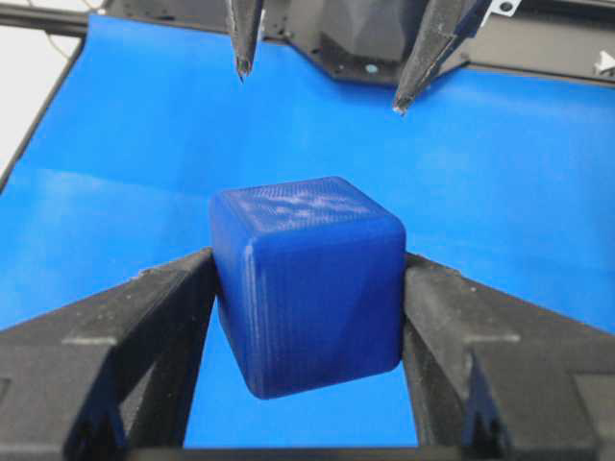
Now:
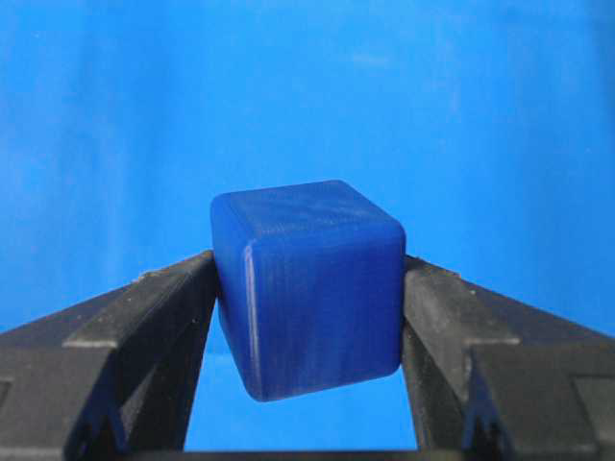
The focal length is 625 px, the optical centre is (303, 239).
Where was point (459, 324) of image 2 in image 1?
on the gripper
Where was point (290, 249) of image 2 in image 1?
moved
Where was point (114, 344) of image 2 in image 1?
on the gripper
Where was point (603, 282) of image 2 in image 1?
out of view
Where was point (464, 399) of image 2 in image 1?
on the gripper
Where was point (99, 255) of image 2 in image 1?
out of view
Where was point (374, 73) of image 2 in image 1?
hidden
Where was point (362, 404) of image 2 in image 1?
out of view
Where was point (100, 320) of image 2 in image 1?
on the gripper
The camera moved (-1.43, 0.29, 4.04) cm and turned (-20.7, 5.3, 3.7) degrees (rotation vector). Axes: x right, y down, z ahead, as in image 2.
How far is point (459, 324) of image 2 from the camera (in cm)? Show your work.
In image 1: it moves with the camera, so can't triangulate
Estimated depth: about 9.6 cm
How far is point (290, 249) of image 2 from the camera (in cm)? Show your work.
In image 1: it moved, so can't triangulate
Estimated depth: about 11.8 cm
